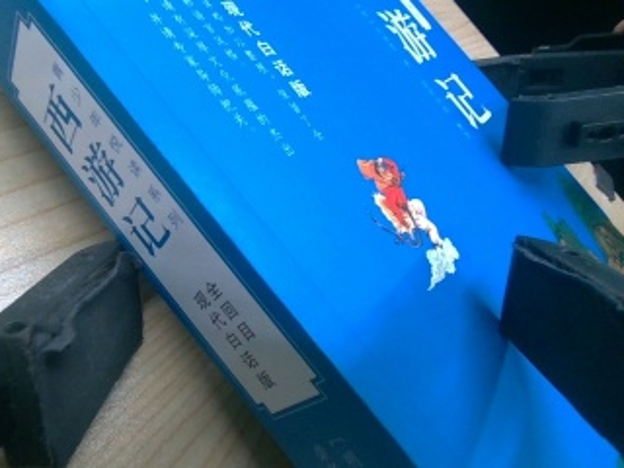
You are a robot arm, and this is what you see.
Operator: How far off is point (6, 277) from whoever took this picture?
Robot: around 8.6 cm
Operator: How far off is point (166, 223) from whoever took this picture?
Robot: around 6.9 cm
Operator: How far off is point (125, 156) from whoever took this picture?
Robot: around 6.6 cm
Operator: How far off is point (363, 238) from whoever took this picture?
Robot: around 8.2 cm
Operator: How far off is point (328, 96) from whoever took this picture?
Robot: around 10.1 cm
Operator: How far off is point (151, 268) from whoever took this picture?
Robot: around 7.4 cm
